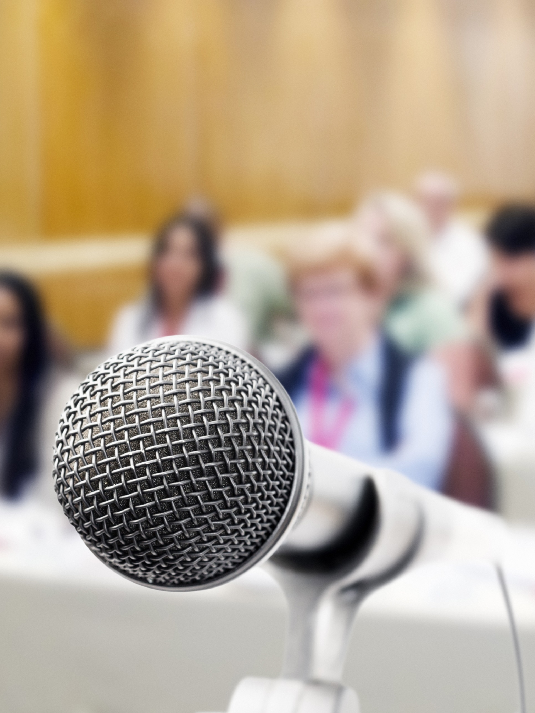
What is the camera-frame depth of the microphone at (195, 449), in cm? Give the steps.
Opposite edges: (53, 463), (309, 463)
Physical size parallel to the image plane ≈ 11.0 cm
Size in pixels = 309 − 53 = 256 px
Focal length ≈ 1270 px
Distance from the camera = focal length × physical size / size in pixels = 1270 × 11.0 / 256 = 54.6 cm
